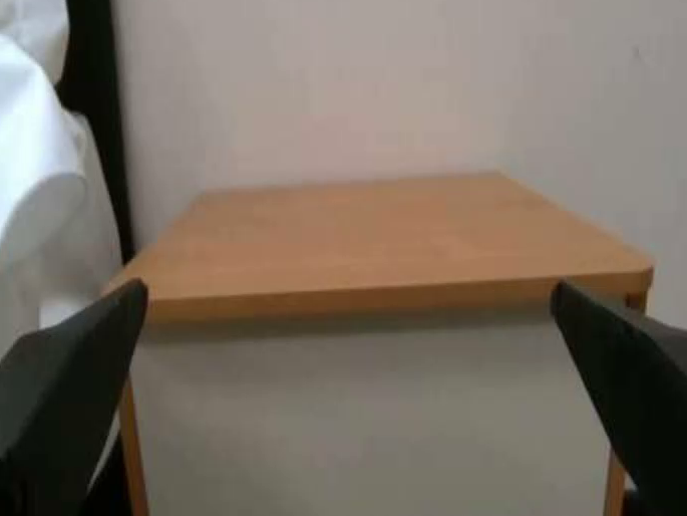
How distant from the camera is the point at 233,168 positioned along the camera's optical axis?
0.626m

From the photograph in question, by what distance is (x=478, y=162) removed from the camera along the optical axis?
2.104 ft

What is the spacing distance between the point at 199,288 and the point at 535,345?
0.746 ft

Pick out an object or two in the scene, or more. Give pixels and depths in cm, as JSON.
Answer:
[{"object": "table", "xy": [382, 252], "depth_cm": 36.9}]

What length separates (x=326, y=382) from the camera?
33.6 centimetres

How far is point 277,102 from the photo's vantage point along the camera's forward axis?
24.15 inches

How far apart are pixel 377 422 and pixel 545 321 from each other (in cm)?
12.3

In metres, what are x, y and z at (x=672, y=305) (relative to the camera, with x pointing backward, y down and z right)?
(-0.699, 0.050, 0.447)

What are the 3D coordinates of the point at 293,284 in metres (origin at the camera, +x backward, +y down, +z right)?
(-0.319, 0.013, -0.033)

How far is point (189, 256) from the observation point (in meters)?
0.385

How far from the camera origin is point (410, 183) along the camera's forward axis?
60.4 centimetres

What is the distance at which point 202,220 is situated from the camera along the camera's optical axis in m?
0.497

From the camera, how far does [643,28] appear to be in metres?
0.621

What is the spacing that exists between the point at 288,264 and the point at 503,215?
0.203 m

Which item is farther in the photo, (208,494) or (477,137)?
(477,137)

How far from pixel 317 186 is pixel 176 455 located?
1.087 feet

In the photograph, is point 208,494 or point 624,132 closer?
point 208,494

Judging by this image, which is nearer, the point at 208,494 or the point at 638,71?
the point at 208,494
